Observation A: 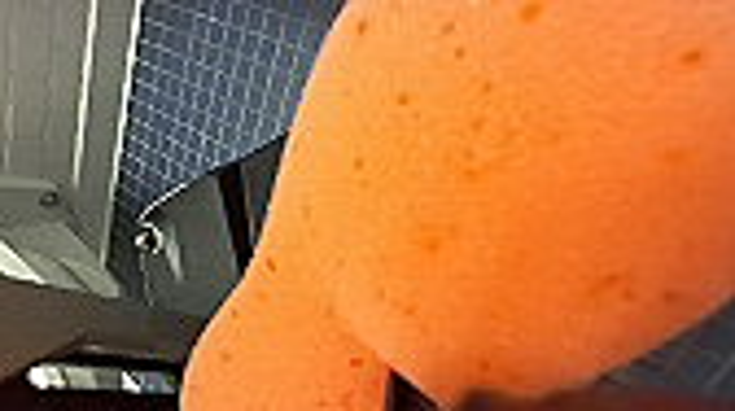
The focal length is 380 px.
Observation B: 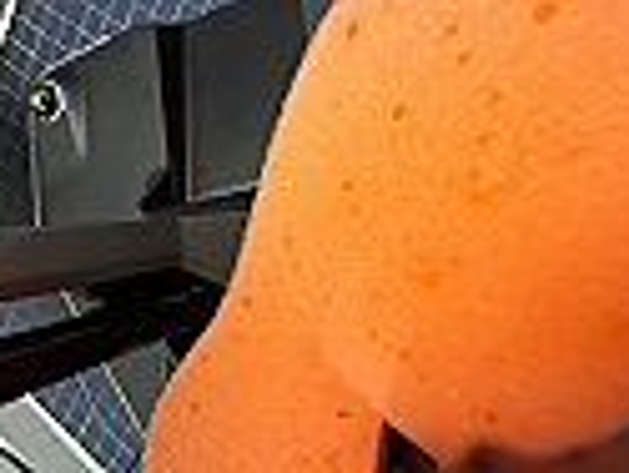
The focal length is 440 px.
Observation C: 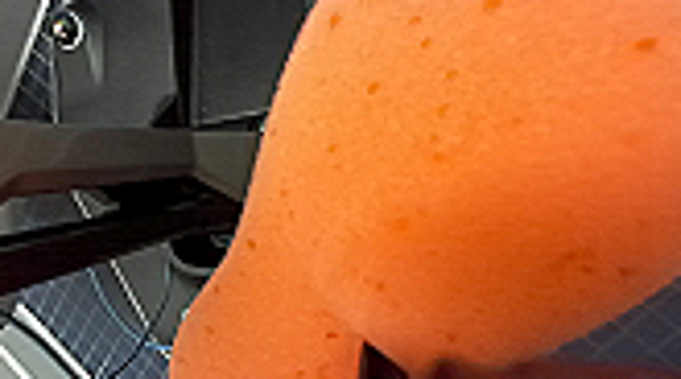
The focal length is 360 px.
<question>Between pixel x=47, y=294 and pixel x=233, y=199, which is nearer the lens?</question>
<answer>pixel x=233, y=199</answer>
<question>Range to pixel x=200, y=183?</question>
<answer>11.0 inches</answer>
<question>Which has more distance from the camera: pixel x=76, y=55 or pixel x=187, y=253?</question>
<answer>pixel x=76, y=55</answer>
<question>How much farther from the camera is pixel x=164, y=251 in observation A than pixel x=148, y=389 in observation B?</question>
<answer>4.0 inches</answer>
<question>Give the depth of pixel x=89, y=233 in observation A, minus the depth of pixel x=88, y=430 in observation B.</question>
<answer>7.7 inches</answer>
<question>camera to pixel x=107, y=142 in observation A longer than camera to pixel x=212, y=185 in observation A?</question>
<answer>yep</answer>
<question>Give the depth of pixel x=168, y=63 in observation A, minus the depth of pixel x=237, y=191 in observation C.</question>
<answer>26.2 inches</answer>
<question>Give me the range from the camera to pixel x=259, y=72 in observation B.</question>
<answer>20.0 inches</answer>
